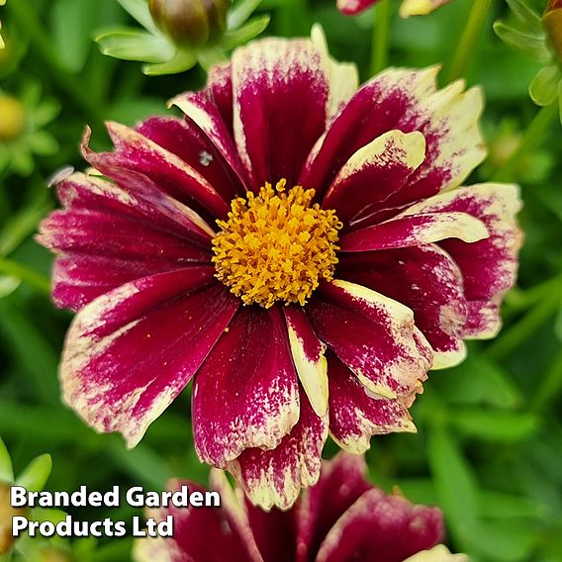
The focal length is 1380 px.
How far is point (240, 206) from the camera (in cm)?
14.6
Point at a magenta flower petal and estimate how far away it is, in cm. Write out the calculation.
Position in the image: (408, 117)
Endpoints: (315, 146), (477, 121)
Size in the image = sqrt((477 - 315)^2 + (146 - 121)^2) = 164 px
Physical size: about 1.7 cm
Distance = focal length * physical size / size in the image = 1380 * 1.7 / 164 = 14.3 cm
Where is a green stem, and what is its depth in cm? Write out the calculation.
Position in the image: (528, 141)
Endpoints: (500, 180), (556, 103)
Size in the image = sqrt((556 - 500)^2 + (180 - 103)^2) = 95 px
Physical size: about 1.1 cm
Distance = focal length * physical size / size in the image = 1380 * 1.1 / 95 = 16.0 cm
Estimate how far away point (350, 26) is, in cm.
20.5
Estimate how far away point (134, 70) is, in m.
0.212
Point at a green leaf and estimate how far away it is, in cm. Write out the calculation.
Position in the image: (454, 484)
Endpoints: (436, 425), (470, 540)
Size in the image = sqrt((470 - 436)^2 + (540 - 425)^2) = 120 px
Physical size: about 1.5 cm
Distance = focal length * physical size / size in the image = 1380 * 1.5 / 120 = 17.2 cm
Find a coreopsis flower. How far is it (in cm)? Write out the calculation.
Position in the image: (281, 258)
Endpoints: (63, 385), (483, 147)
Size in the image = sqrt((483 - 63)^2 + (385 - 147)^2) = 483 px
Physical size: about 5.0 cm
Distance = focal length * physical size / size in the image = 1380 * 5.0 / 483 = 14.3 cm
